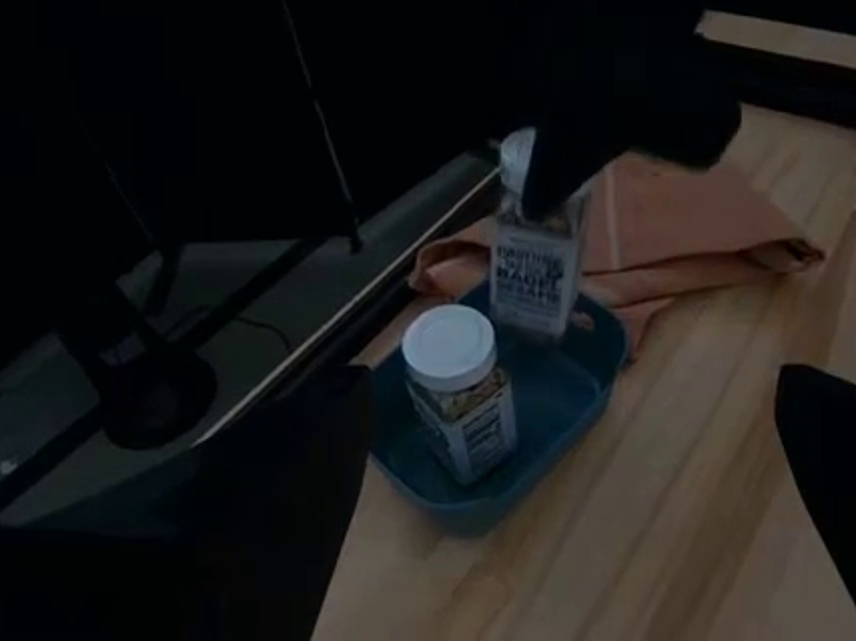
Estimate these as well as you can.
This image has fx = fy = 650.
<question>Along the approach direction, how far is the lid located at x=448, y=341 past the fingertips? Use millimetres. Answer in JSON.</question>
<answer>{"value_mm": 189}</answer>
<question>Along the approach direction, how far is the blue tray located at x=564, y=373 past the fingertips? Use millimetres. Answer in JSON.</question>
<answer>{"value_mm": 284}</answer>
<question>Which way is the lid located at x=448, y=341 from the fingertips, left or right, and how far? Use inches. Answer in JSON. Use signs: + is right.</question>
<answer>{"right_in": -1.8}</answer>
